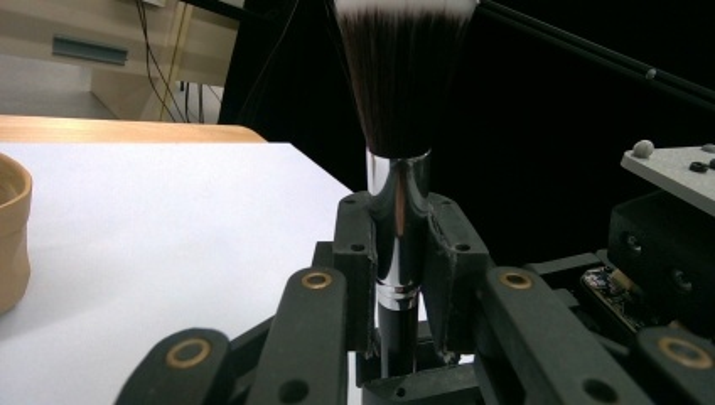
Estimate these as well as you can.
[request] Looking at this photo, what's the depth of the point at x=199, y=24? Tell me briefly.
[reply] 1457 mm, roughly.
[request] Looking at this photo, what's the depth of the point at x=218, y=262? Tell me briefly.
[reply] 309 mm, roughly.
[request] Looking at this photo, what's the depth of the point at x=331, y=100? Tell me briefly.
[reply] 1341 mm, roughly.
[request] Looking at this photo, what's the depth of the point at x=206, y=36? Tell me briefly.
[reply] 1509 mm, roughly.
